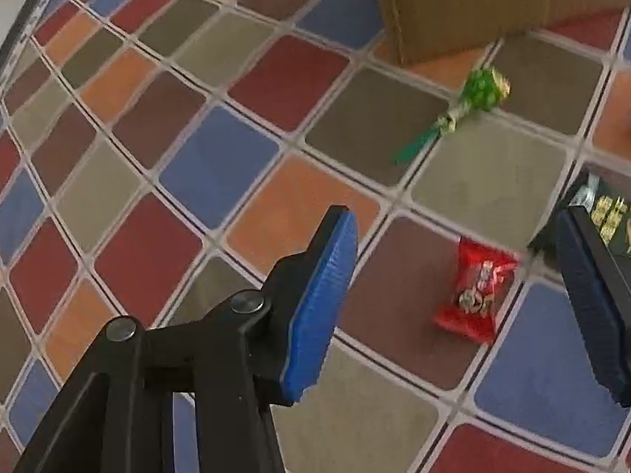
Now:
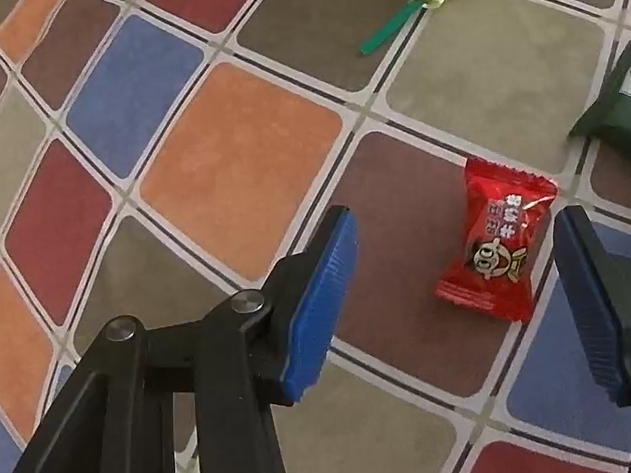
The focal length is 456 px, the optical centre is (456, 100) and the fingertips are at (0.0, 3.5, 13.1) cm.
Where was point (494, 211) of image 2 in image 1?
[474, 271]
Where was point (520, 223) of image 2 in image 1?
[490, 280]
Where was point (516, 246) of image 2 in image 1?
[487, 293]
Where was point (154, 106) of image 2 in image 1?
[238, 180]
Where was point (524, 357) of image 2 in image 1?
[489, 367]
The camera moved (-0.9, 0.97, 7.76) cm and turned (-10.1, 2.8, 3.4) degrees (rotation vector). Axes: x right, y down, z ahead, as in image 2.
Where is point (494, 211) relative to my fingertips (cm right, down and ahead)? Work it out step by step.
Match in image 1: (474, 271)
Lens distortion: small
With the camera's turn undone = (474, 271) rotated by (10.1, -2.8, -3.4) degrees = (459, 183)
Shift in x = 459 - 494 = -35 px
Pixels from centre = 459 - 456 = 3 px
Depth = (focal length * move right - pixels from centre * move ahead) / shift = (456 * (-0.9) - 3 * 7.76) / (-35) = (-410.4 - 23.28) / (-35) = -433.68 / (-35) = 12.4 cm
Right of the camera = (x - centre x) * depth / focal length = (494 - 456) * 12.4 / 456 = 1.0 cm
Down from the camera = (y - centre y) * depth / focal length = (211 - 100) * 12.4 / 456 = 3.0 cm
From the fingertips = (right, down, depth) - fingertips = (1.0, 3.0, 12.4) - (0.0, 3.5, 13.1) = (1.0, -0.5, -0.7) cm
If I closed now, would that point be between the fingertips? yes
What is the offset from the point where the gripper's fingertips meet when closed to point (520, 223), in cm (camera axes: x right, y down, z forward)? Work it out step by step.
Match in image 1: (490, 280)
Lens distortion: small
With the camera's turn undone = (490, 280) rotated by (10.1, -2.8, -3.4) degrees = (474, 190)
Shift in x = 474 - 520 = -46 px
Pixels from centre = 474 - 456 = 18 px
Depth = (focal length * move right - pixels from centre * move ahead) / shift = (456 * (-0.9) - 18 * 7.76) / (-46) = (-410.4 - 139.68) / (-46) = -550.08 / (-46) = 12.0 cm
Right of the camera ≈ 1.7 cm
Down from the camera ≈ 3.4 cm
From the fingertips = (right, down, depth) - fingertips = (1.7, 3.4, 12.0) - (0.0, 3.5, 13.1) = (1.7, -0.1, -1.1) cm
If I closed now, would that point be between the fingertips? yes
